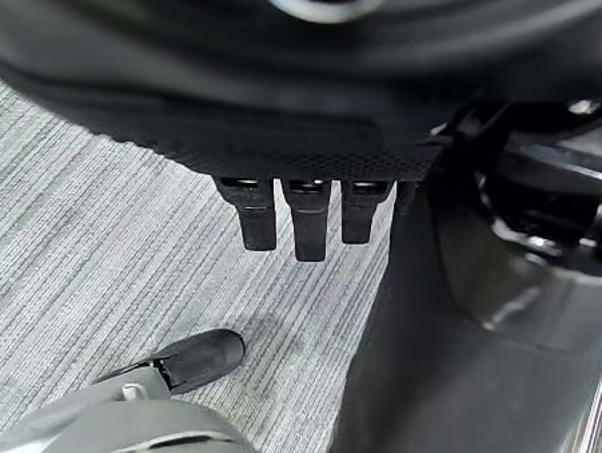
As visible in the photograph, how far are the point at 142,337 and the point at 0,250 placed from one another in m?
0.23

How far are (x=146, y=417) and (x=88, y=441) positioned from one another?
2.1cm

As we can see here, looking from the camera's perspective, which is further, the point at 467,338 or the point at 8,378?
the point at 8,378

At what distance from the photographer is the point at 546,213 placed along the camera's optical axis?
0.197ft

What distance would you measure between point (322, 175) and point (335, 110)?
33mm

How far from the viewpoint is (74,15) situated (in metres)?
0.05

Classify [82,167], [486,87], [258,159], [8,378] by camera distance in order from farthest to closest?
[82,167], [8,378], [258,159], [486,87]

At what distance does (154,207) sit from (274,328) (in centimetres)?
27.0

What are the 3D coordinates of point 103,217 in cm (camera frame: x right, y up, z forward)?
(-29.6, 1.2, 65.9)

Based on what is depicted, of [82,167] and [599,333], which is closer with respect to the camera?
[599,333]

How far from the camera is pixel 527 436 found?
2.41 inches

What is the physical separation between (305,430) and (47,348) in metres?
0.39

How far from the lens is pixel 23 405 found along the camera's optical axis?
1.869ft

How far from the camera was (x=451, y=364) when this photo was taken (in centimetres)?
6.2

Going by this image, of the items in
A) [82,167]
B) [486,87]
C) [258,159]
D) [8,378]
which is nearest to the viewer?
[486,87]

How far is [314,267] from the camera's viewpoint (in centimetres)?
69.8

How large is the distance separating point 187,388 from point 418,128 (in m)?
0.53

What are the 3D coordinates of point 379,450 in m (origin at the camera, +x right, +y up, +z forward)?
(0.016, -0.045, 0.077)

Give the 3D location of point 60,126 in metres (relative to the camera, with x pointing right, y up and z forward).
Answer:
(-0.366, 0.152, 0.685)

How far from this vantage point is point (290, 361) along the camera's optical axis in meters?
0.65

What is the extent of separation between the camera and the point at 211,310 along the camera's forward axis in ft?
2.12

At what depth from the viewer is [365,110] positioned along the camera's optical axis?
0.201ft

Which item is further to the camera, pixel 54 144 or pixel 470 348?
pixel 54 144
